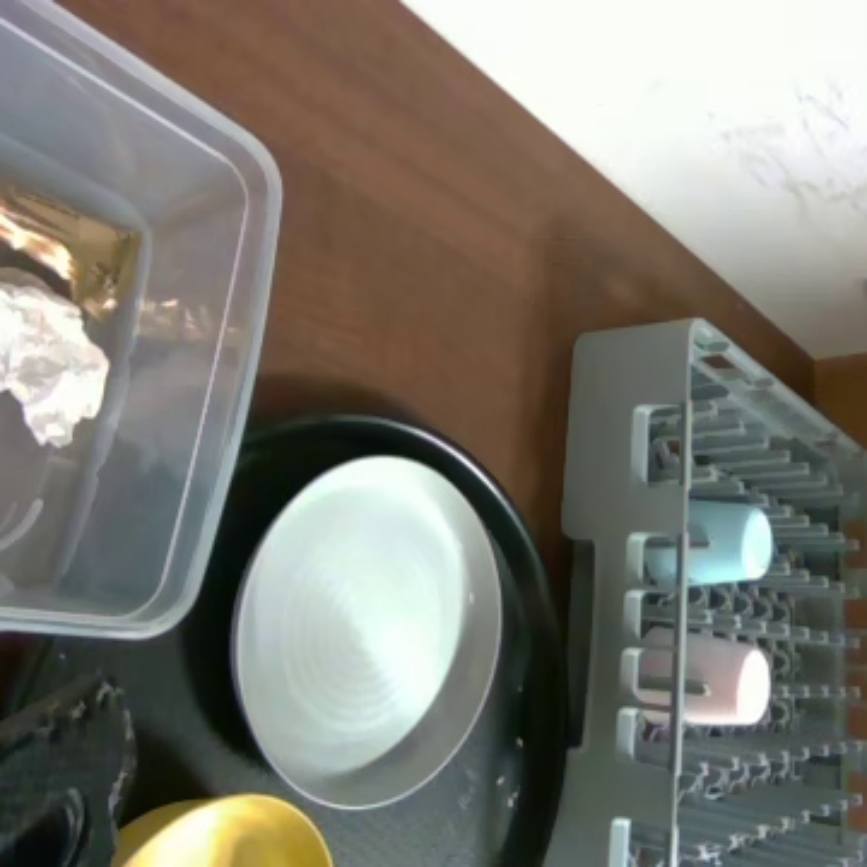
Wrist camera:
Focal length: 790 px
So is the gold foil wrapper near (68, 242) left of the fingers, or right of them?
I'd say left.
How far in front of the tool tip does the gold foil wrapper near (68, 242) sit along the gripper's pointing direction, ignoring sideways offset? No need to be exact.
24 centimeters from the fingertips.
